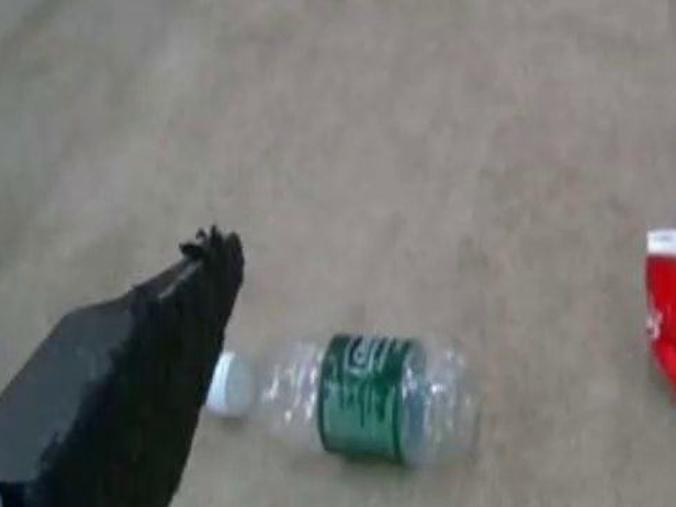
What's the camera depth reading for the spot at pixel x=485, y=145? 0.612 m
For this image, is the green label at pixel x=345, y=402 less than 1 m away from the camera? Yep
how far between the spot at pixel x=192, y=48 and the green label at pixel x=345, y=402 0.466 m
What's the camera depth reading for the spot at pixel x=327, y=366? 0.429 m
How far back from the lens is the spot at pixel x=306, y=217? 0.603 m
